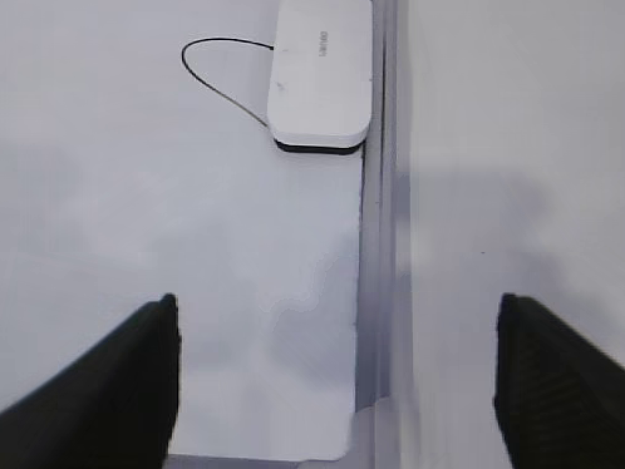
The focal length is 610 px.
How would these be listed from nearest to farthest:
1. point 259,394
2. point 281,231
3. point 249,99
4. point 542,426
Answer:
point 542,426 < point 259,394 < point 281,231 < point 249,99

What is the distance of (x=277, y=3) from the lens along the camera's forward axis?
1.460 ft

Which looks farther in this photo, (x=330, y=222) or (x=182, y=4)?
(x=182, y=4)

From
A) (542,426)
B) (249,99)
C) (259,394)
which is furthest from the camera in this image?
(249,99)

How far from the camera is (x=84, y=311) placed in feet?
1.04

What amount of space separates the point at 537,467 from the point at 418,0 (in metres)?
0.41

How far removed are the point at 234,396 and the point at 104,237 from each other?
0.12 meters

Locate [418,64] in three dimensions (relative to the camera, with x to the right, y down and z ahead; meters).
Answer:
(0.073, -0.117, 0.418)

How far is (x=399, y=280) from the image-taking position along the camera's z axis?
1.083ft

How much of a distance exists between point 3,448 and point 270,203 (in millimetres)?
281

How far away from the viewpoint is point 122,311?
1.036ft

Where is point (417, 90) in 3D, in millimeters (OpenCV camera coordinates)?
(70, -96, 405)

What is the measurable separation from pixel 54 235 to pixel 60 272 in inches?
0.95

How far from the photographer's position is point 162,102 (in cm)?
39.2

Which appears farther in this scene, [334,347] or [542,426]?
[334,347]

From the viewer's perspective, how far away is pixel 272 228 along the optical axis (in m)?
0.34

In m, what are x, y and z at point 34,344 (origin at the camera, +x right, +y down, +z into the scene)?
(-0.133, 0.052, 0.307)

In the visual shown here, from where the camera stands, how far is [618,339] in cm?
31.3

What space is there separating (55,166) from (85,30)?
0.390 feet

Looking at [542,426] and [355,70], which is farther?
[355,70]

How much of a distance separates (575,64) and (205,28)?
25.9cm

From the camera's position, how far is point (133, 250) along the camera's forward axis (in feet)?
1.10

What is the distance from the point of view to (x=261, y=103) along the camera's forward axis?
0.39 meters
